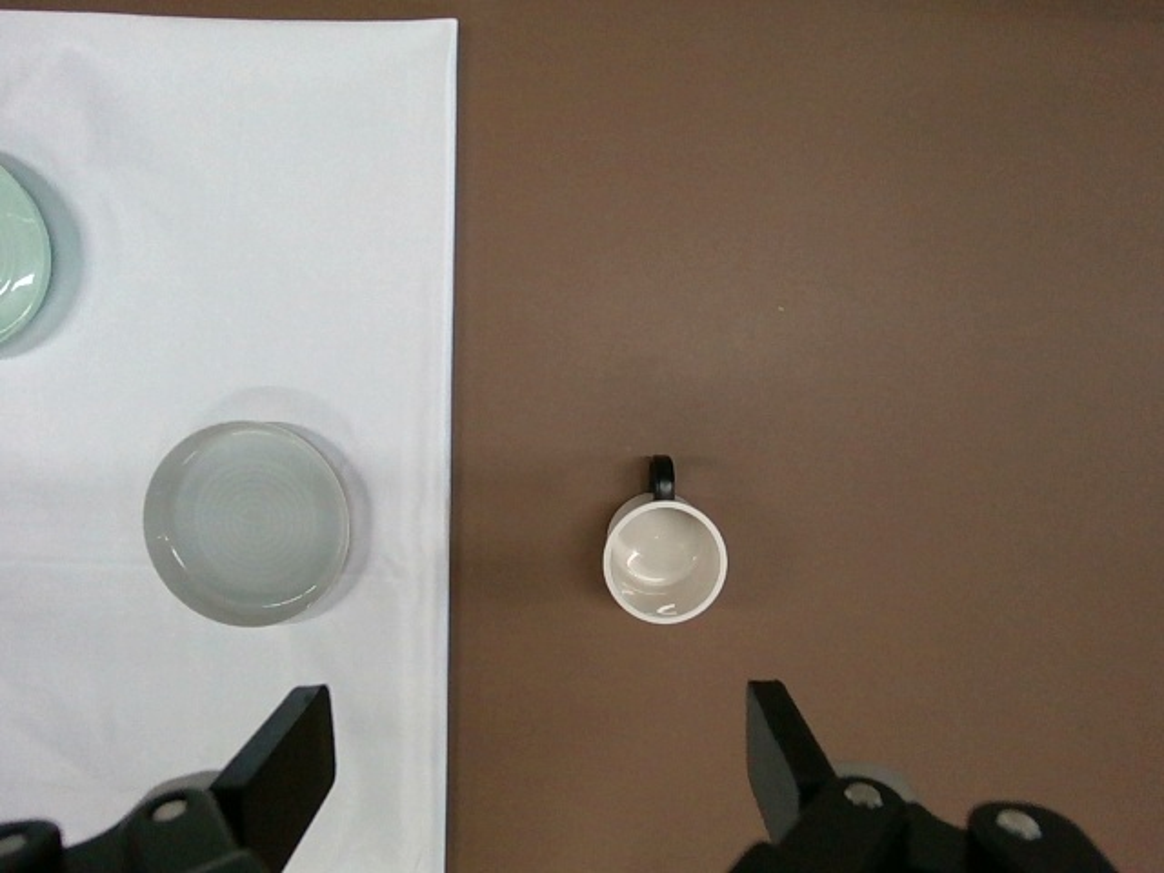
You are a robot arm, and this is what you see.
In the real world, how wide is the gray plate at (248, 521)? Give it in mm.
188 millimetres

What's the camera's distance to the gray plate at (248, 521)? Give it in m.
0.625 metres

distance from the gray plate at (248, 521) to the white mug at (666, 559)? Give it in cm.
37.4 centimetres

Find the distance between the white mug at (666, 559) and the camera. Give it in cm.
62.0 centimetres

